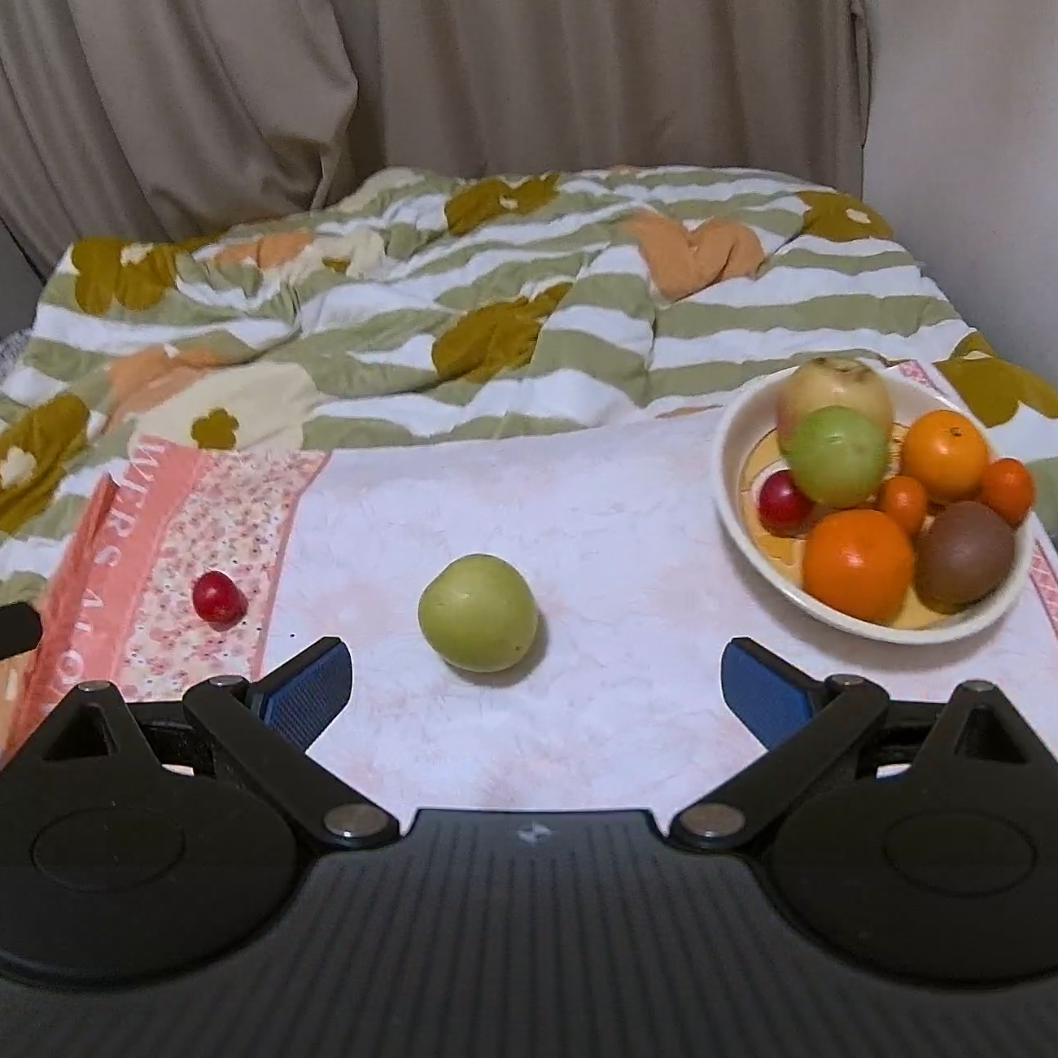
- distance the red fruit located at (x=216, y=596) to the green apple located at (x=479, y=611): 7 in
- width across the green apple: 2 in
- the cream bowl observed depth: 12 in
